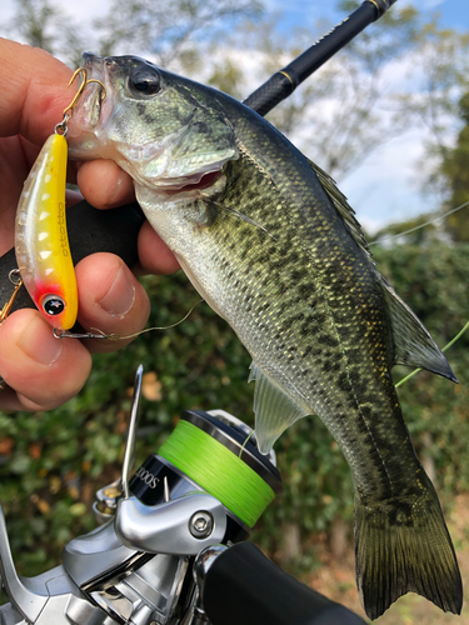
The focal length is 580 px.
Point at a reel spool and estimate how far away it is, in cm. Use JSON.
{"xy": [211, 469], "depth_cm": 17.6}
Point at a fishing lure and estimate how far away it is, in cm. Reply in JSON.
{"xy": [48, 228], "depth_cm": 15.2}
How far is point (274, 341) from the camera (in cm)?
16.9
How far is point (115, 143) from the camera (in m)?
0.165
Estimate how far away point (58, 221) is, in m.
0.155
